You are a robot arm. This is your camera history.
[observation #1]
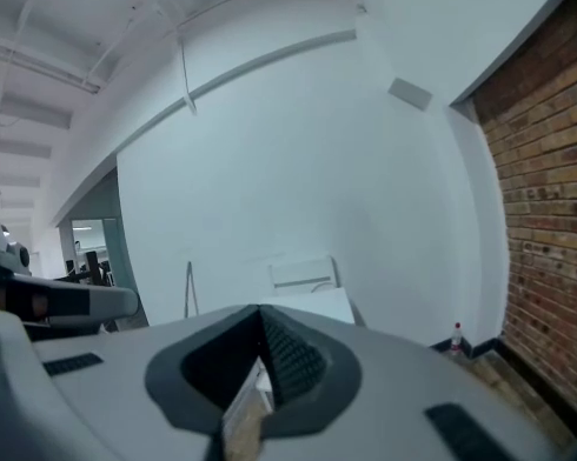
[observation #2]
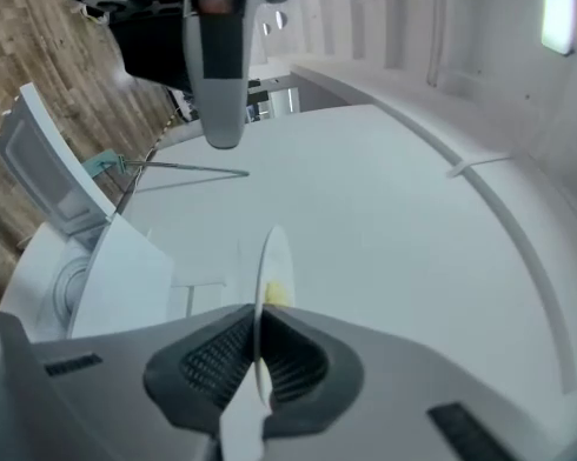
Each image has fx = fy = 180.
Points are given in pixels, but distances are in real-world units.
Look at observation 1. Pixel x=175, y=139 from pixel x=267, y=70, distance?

79.2 centimetres

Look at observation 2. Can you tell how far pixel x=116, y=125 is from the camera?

84.3 centimetres

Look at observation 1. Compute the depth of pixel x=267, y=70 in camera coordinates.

85.6 centimetres

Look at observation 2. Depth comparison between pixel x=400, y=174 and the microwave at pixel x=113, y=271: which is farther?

pixel x=400, y=174

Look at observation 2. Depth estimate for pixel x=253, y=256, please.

59.6 centimetres

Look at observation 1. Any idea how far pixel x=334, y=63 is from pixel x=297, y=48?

26.4 centimetres

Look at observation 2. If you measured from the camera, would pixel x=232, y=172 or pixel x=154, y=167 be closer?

pixel x=232, y=172

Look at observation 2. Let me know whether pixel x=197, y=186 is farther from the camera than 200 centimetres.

no

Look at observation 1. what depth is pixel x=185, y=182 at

101.9 centimetres

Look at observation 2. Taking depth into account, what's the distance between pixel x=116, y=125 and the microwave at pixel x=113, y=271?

141.0 centimetres

